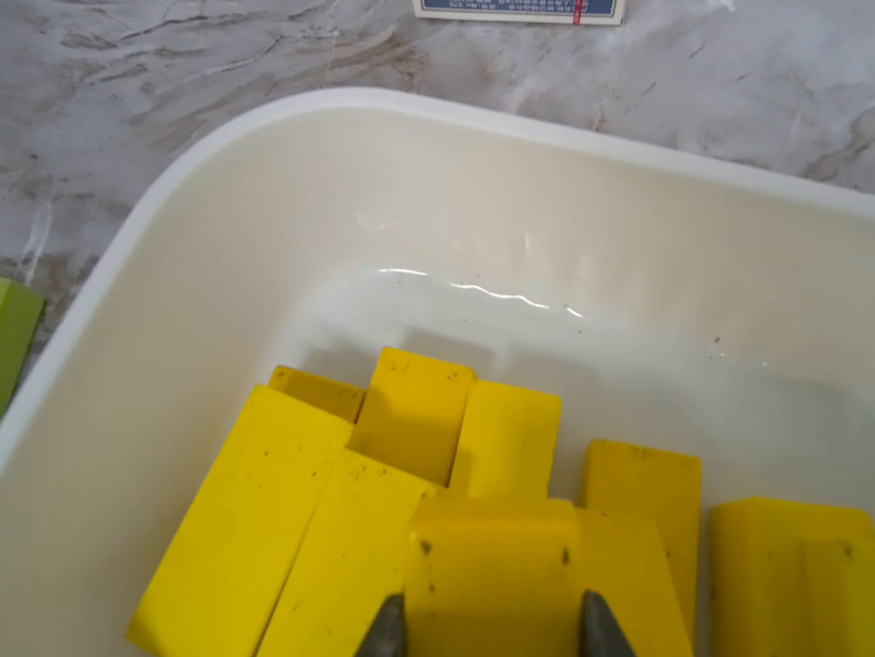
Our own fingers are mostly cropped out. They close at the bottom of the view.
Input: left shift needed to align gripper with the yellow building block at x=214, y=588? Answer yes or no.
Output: Yes.
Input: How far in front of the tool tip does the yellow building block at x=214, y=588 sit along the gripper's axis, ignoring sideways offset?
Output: 1.7 centimeters.
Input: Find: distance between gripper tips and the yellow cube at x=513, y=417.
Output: 4.7 centimeters.
